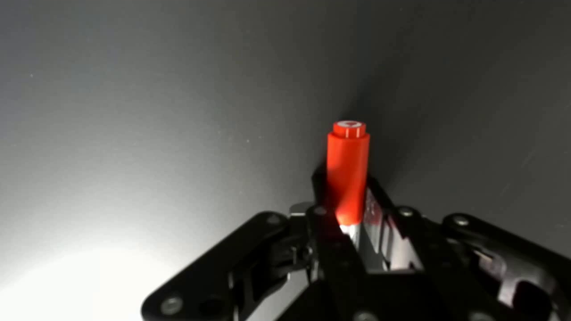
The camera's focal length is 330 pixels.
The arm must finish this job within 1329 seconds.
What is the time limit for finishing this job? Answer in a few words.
1329 seconds
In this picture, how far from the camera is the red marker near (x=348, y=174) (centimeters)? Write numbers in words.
Fifteen centimetres.
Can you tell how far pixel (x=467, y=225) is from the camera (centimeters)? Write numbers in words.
Twelve centimetres.
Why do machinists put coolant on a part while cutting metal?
Coolant carries away heat and reduces friction, which helps the cutting tool last longer.
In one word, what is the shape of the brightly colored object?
Cylindrical
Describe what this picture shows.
A black mechanical gripper holds a red-orange, marker-like object in front of a plain dark gray surface.
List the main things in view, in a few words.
Red marker-like object, black gripper, gray surface
